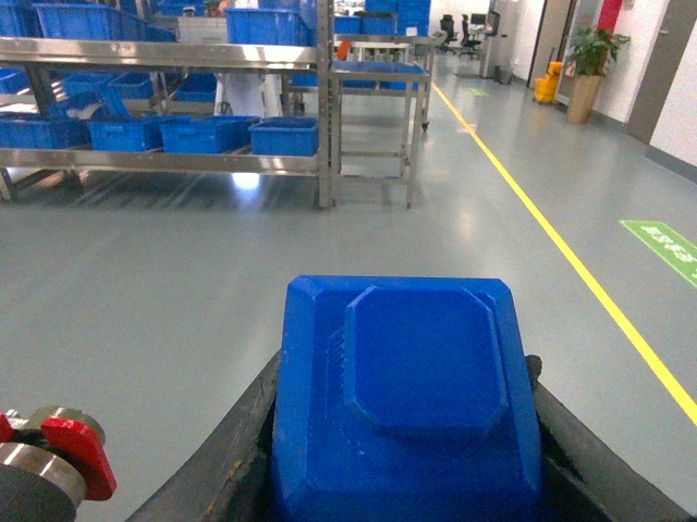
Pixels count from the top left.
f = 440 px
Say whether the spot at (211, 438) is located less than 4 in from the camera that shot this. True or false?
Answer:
True
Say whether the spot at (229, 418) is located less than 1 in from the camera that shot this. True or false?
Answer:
False
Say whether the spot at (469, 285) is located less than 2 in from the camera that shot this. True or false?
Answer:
False
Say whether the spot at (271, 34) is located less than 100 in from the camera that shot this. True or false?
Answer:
True
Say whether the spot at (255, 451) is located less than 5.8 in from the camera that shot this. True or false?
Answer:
True
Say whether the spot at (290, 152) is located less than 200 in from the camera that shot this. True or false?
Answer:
True
